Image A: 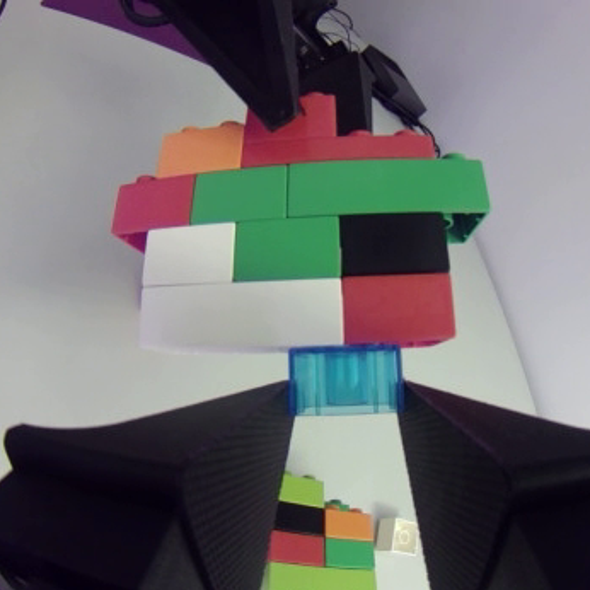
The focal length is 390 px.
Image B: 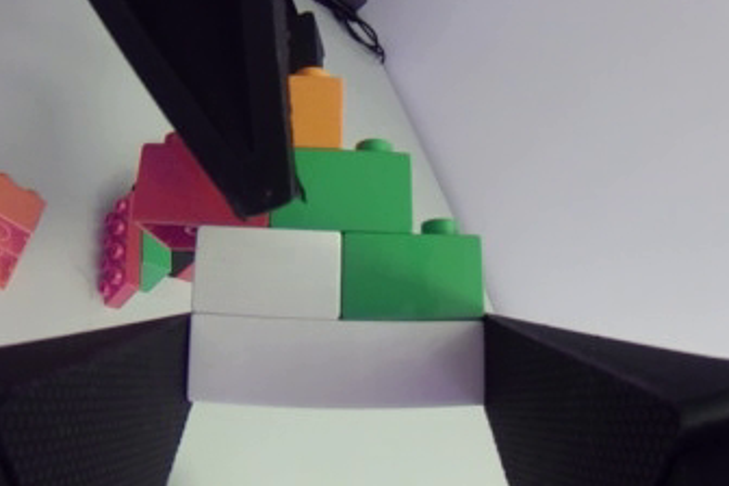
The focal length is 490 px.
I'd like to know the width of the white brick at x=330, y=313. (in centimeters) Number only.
2.0
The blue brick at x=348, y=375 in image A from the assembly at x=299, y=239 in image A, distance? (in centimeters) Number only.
4.1
